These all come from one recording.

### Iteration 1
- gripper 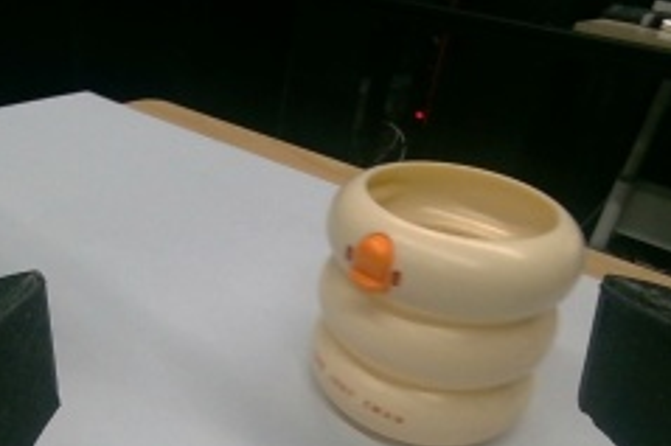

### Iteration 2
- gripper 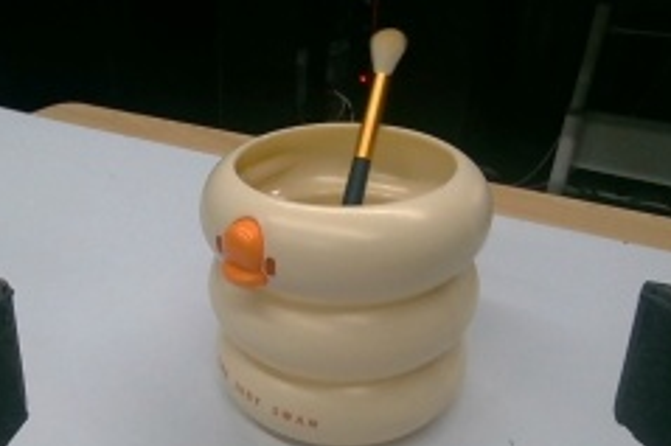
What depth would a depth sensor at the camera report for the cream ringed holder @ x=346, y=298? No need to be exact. Roughly 189 mm.
